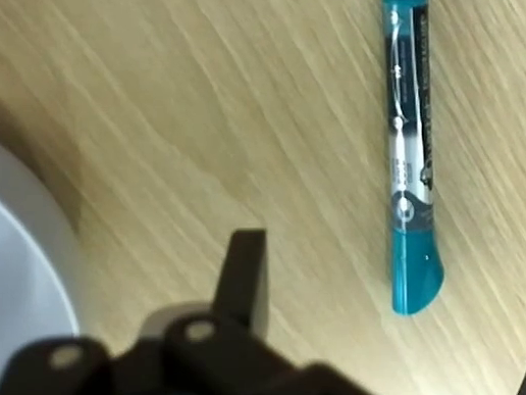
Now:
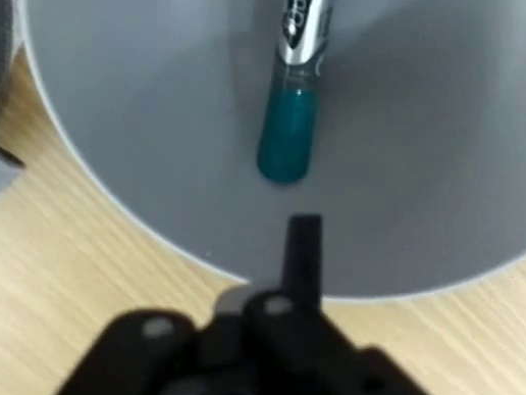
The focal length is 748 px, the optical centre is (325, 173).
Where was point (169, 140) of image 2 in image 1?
out of view
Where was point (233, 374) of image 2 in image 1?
on the gripper
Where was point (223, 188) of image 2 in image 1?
out of view
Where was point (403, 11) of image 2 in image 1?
out of view
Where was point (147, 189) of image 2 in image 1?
out of view
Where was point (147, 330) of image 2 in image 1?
on the gripper
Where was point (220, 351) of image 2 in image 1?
on the gripper
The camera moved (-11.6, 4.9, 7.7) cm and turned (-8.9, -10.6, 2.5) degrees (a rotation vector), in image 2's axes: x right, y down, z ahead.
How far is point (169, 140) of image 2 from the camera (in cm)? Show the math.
In image 1: out of view, so can't triangulate
Depth ≈ 24.8 cm
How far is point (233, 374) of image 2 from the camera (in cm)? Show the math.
In image 1: it moves with the camera, so can't triangulate
Depth ≈ 11.5 cm
